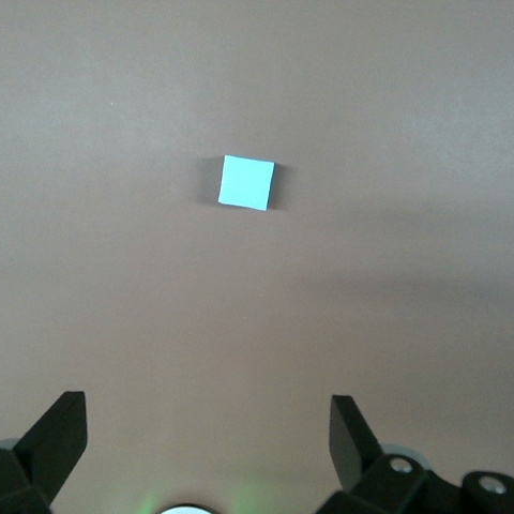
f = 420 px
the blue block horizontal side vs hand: Right
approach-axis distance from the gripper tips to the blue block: 352 mm
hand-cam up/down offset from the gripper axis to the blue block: Up 134 mm
